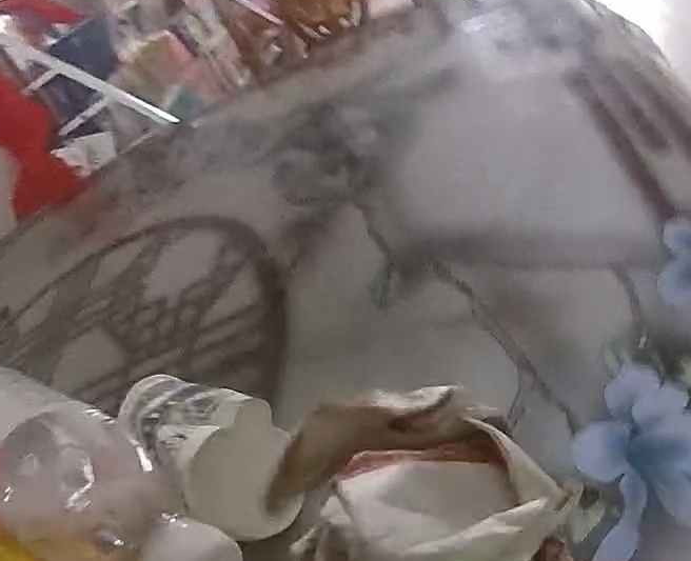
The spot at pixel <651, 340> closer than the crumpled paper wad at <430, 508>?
Nope.
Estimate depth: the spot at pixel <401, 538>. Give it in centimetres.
It's about 9.1 centimetres away.
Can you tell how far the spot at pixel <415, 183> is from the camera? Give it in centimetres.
That's 36.5 centimetres.
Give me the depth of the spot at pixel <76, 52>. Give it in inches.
That's 44.0 inches.
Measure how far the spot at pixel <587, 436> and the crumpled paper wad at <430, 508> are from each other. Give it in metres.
I get 0.123 metres.
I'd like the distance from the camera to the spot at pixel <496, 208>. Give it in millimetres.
Close to 314 millimetres.
